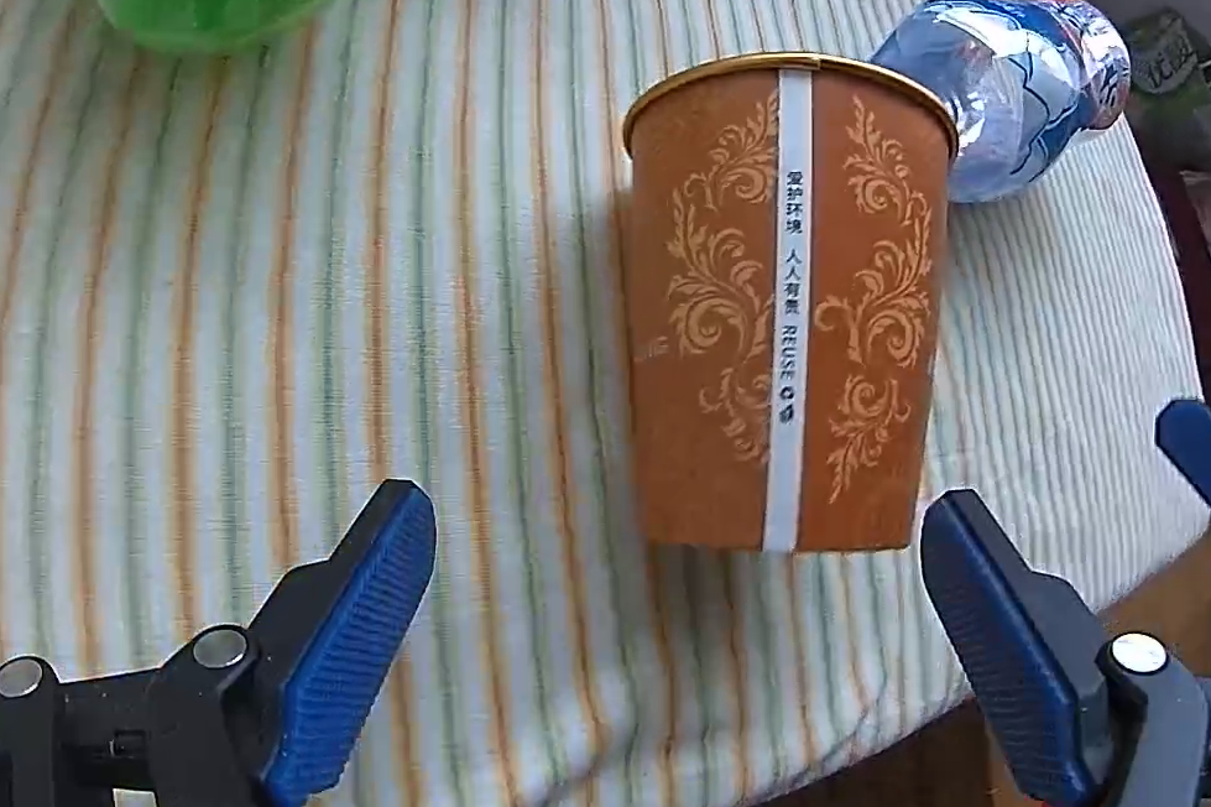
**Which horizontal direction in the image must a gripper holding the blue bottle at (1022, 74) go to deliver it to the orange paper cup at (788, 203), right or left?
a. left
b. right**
a. left

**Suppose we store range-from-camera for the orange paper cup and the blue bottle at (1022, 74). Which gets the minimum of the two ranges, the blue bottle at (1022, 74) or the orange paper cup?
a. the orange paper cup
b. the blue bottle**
a. the orange paper cup

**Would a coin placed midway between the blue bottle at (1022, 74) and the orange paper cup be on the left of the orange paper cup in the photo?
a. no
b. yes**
a. no

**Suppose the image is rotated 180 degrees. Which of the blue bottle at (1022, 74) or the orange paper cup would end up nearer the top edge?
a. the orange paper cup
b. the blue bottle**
a. the orange paper cup

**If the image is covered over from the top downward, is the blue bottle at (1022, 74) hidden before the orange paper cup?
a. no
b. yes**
b. yes

